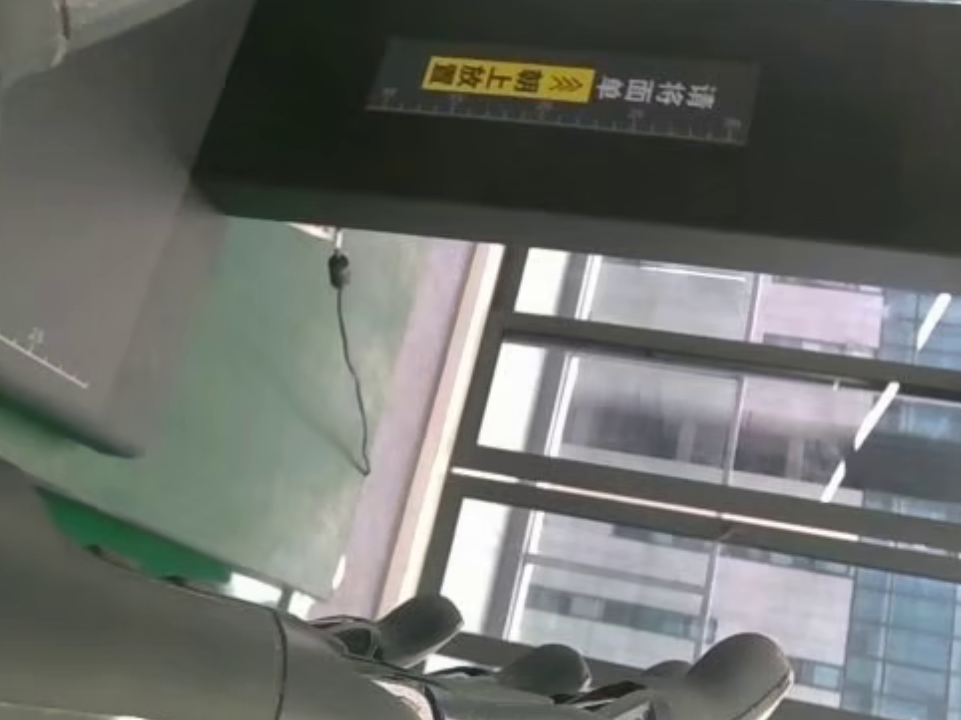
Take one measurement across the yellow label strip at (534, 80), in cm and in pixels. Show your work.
Real span ≈ 9.0 cm
Edge pixels: (426, 72), (595, 85)
Apparent span = √((595 - 426)² + (85 - 72)²) = 169 px
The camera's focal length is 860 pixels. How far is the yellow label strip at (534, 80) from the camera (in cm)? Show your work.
Distance = focal length × real span / apparent span = 860 × 9.0 / 169 = 45.8 cm
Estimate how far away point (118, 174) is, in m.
0.403
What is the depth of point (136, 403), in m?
0.442
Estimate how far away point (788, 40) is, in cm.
42.4
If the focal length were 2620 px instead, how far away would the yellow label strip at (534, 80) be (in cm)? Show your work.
Distance = focal length × real span / apparent span = 2620 × 9.0 / 169 = 139.5 cm
